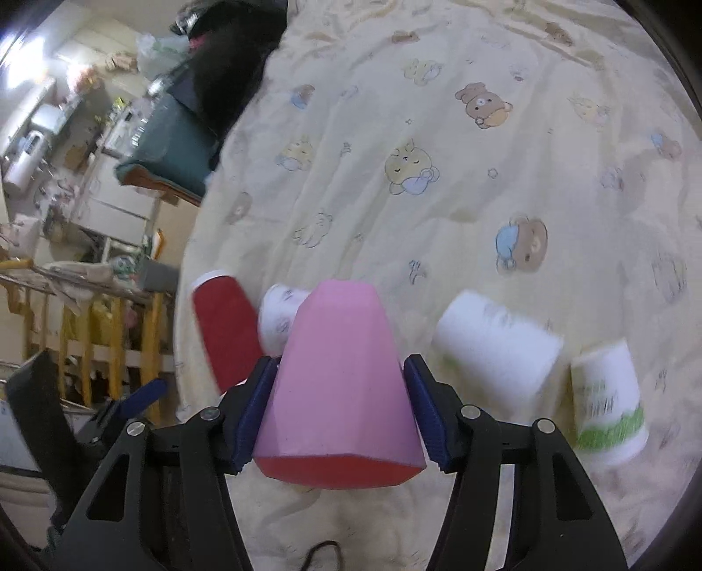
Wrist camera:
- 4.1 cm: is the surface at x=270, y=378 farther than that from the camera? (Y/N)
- Y
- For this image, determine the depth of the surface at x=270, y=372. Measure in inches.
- 3.9 in
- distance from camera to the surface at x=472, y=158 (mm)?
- 222 mm
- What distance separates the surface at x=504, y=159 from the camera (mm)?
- 203 mm
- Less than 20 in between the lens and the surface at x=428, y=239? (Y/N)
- Y
